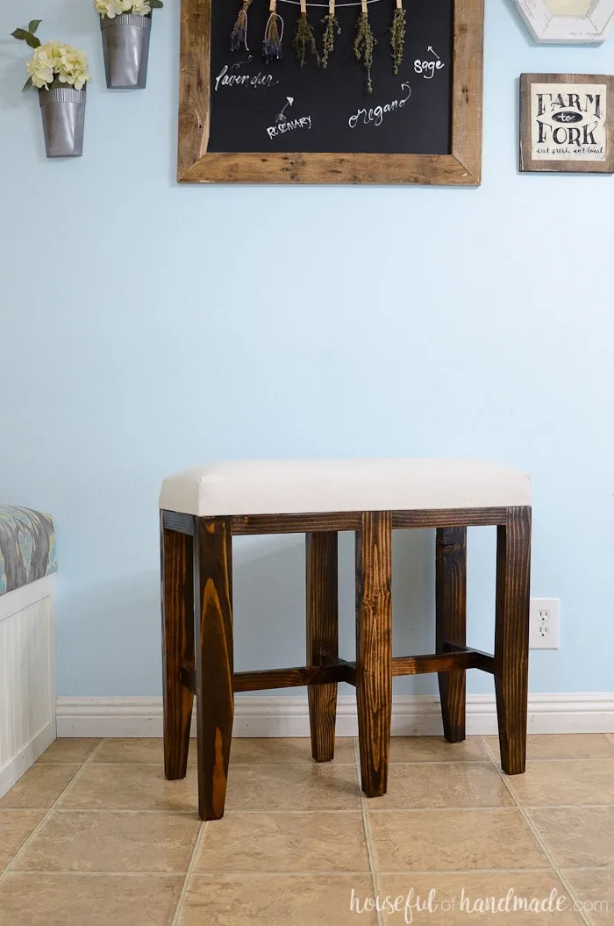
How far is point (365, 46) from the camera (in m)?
1.96
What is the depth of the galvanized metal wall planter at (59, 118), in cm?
194.3
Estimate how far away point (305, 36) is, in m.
1.96
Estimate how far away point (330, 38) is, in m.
1.96
